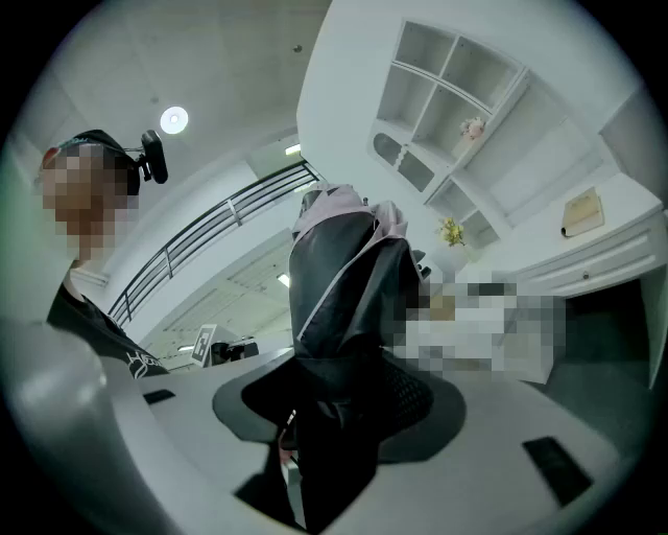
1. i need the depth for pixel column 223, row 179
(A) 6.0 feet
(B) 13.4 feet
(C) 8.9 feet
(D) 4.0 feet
(C) 8.9 feet
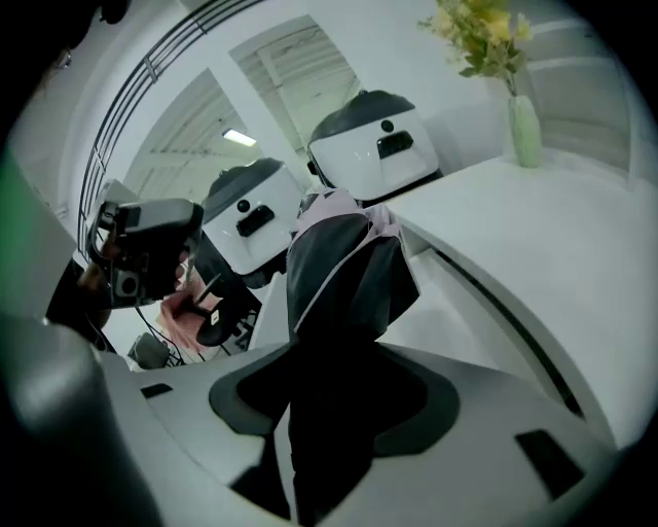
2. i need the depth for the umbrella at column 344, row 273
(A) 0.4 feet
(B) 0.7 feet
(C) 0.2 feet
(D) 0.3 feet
(D) 0.3 feet
